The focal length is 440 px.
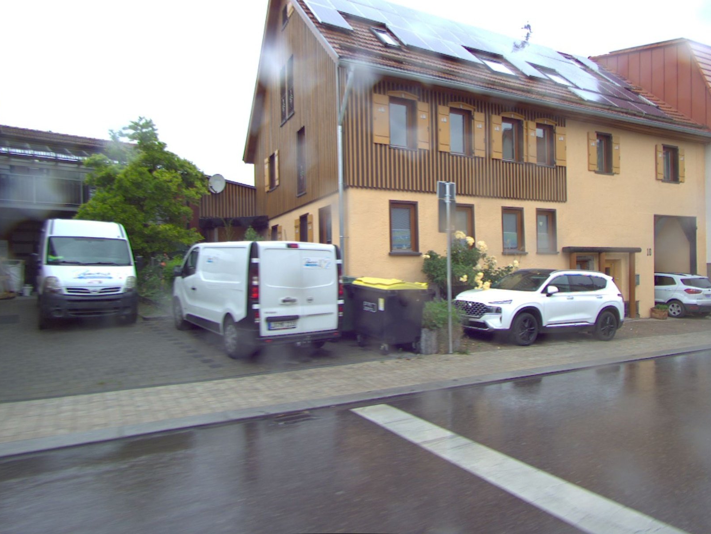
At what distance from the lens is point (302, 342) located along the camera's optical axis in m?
7.23

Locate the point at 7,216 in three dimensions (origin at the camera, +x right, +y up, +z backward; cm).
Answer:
(-1384, 194, -1713)

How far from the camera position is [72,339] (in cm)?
827

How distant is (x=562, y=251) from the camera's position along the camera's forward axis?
14717 millimetres

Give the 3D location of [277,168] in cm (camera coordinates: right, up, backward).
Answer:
(-293, 349, -1622)

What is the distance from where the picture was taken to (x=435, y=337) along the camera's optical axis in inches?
333

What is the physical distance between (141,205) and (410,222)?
358 inches

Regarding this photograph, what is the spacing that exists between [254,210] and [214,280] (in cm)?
1196

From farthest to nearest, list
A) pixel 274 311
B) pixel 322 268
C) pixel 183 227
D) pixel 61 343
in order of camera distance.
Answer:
pixel 183 227
pixel 61 343
pixel 322 268
pixel 274 311

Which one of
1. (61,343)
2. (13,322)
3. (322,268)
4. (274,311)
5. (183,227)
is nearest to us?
(274,311)

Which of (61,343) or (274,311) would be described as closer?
(274,311)

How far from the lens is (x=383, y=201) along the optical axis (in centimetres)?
1160

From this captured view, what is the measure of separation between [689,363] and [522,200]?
9567 mm

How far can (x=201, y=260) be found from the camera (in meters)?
8.54

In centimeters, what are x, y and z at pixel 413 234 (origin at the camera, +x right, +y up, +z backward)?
(159, 86, -1213)

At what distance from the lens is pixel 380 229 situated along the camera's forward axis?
11.6 meters

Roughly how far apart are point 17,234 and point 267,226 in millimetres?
10270

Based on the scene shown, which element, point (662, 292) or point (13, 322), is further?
point (662, 292)

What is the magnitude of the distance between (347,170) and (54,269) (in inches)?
274

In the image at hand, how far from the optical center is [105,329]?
924 cm

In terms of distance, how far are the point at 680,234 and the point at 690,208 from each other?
1175 mm

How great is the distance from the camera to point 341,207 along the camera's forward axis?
11.4 meters

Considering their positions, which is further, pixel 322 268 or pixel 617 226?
pixel 617 226
